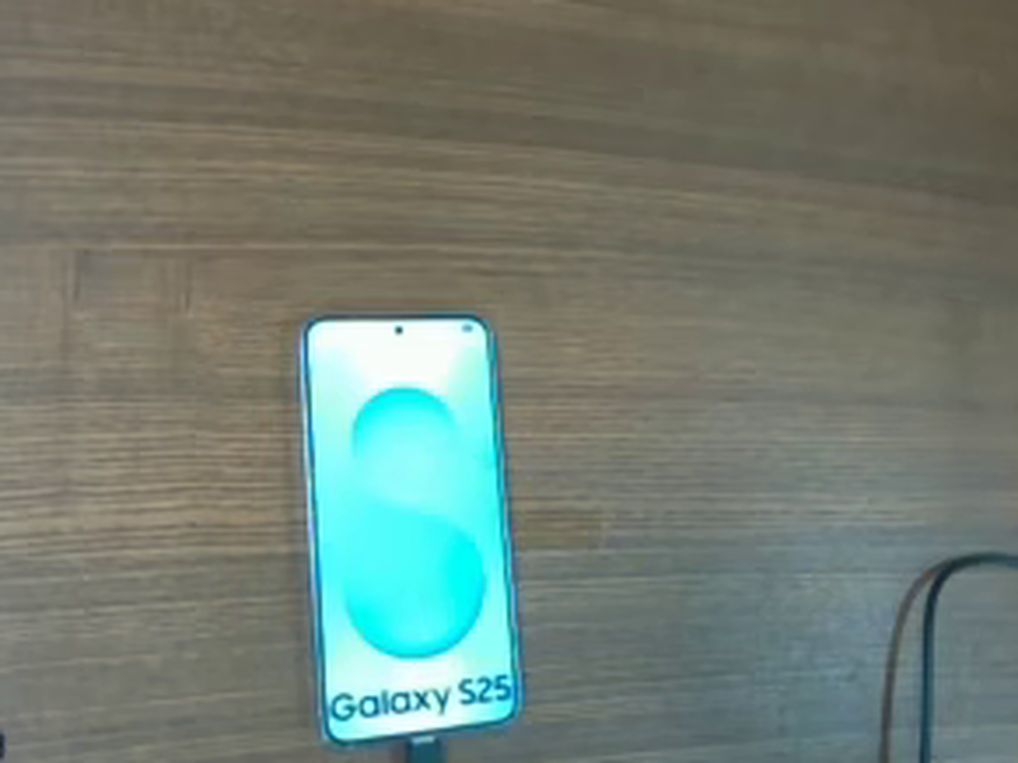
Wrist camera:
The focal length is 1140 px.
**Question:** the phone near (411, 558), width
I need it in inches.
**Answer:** Maybe 2.7 inches.

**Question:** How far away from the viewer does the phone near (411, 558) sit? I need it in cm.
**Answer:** Depth: 39.4 centimetres.

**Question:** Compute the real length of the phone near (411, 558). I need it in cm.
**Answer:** About 14.4 centimetres.

